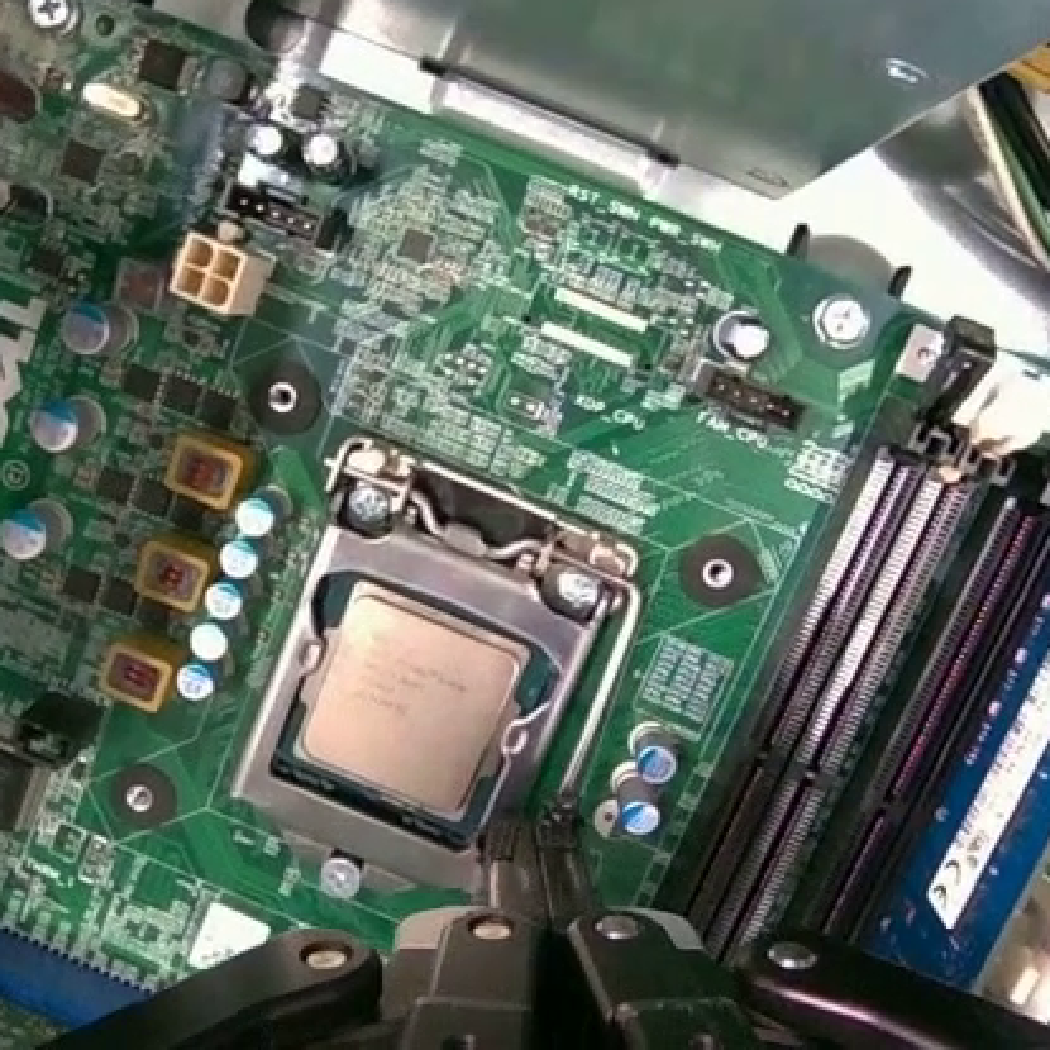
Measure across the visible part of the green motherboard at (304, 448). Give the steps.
True size ≈ 15.8 cm
Endpoints: (106, 969), (430, 121)
Size in the image = sqrt((430 - 106)^2 + (969 - 121)^2) = 908 px
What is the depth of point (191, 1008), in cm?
8.3
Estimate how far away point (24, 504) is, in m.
0.170
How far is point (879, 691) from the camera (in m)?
0.160
